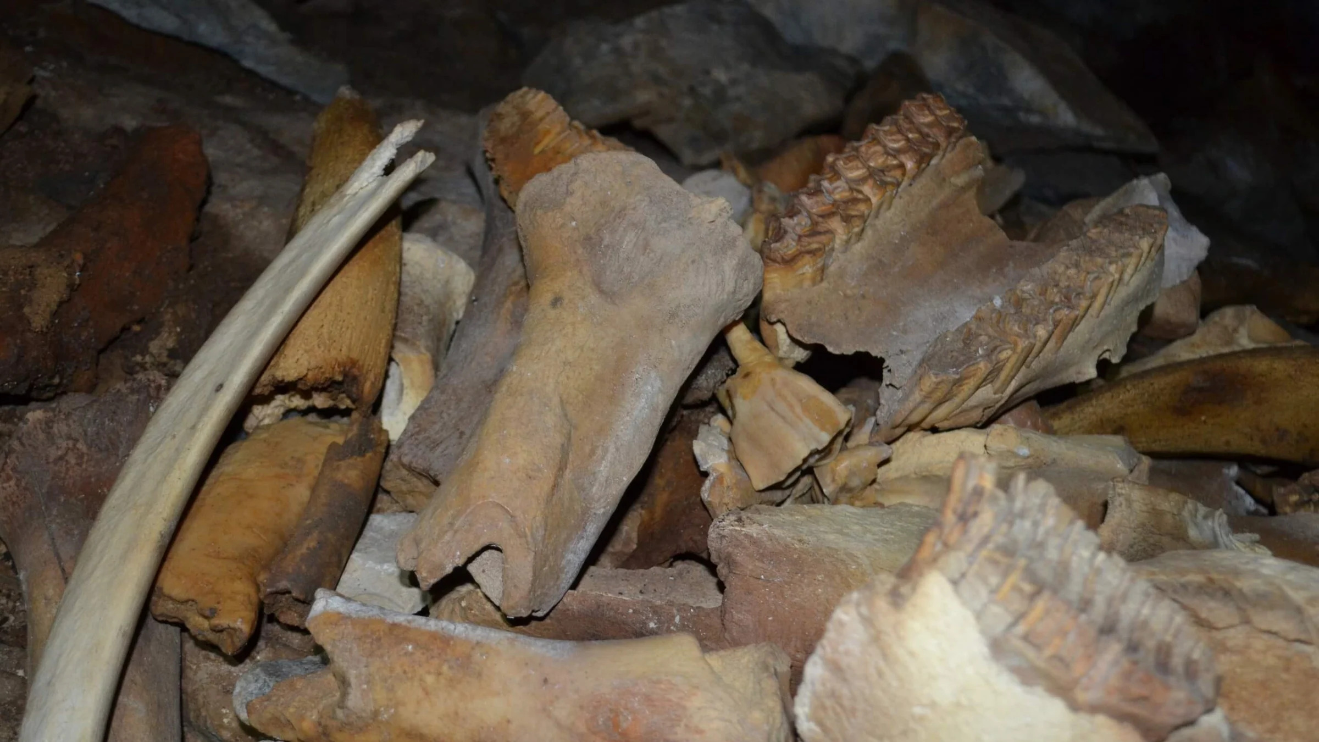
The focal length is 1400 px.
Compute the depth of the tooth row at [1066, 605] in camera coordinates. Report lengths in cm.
46.4

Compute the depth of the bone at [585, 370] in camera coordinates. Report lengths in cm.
63.5

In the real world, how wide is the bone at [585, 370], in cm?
7.2

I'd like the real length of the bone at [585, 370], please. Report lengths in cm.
20.5

